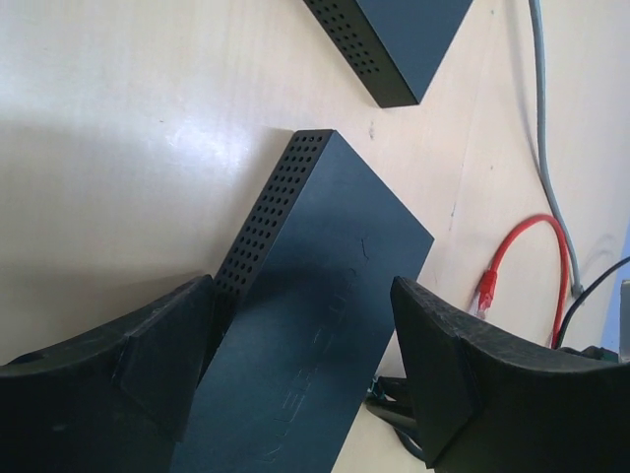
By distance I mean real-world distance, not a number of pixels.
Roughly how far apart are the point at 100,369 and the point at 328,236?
100mm

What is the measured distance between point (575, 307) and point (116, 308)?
53.8cm

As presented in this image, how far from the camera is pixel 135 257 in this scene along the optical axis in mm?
136

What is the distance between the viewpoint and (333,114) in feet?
0.603

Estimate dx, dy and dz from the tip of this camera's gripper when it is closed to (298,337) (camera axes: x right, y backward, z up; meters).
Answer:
(-0.002, -0.008, -0.023)

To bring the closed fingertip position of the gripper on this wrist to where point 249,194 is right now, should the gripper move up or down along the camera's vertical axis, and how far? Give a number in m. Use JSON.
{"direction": "up", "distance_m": 0.036}

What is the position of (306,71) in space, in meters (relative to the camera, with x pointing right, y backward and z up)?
(-0.005, -0.170, 0.075)

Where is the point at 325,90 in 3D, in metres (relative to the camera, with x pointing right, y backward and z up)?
(0.004, -0.178, 0.070)

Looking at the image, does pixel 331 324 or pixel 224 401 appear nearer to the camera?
pixel 224 401

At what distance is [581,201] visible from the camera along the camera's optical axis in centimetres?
46.1

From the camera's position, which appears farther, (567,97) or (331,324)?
(567,97)

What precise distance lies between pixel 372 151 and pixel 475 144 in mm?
111

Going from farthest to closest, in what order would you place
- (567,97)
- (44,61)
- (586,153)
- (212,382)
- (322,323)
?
(586,153), (567,97), (322,323), (212,382), (44,61)

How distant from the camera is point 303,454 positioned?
17.3 cm

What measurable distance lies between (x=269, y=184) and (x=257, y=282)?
0.045 m

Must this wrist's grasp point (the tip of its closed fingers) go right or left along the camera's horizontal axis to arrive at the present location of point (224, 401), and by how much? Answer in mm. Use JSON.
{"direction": "left", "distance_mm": 28}

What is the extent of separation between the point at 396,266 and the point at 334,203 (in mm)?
54

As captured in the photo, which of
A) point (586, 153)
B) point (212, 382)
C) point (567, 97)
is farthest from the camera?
point (586, 153)

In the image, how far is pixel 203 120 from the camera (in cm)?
14.3

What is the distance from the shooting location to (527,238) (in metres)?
0.370

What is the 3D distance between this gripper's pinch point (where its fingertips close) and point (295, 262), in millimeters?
9

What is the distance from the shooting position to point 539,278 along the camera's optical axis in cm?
41.3

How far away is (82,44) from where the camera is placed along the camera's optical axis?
0.115 meters

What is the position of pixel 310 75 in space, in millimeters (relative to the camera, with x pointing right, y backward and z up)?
(-3, -171, 74)

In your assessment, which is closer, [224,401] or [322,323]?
[224,401]

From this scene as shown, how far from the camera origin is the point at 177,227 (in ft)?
0.474

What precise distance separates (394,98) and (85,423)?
0.591 feet
